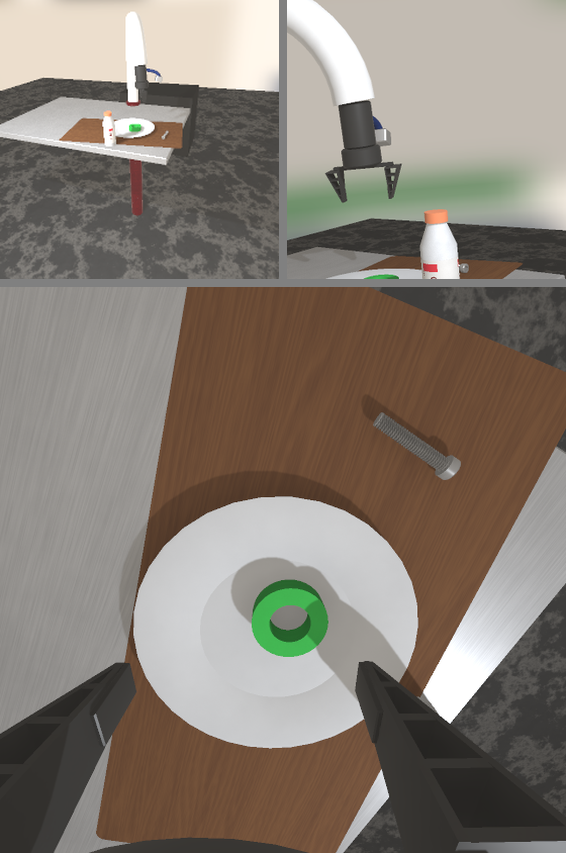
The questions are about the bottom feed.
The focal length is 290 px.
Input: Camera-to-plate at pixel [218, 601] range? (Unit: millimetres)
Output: Around 237mm.
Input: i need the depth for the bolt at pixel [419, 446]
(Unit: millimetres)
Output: Around 199mm.
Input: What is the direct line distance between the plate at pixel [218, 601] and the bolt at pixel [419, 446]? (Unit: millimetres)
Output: Around 185mm.
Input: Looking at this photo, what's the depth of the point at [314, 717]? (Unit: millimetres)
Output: Around 269mm.
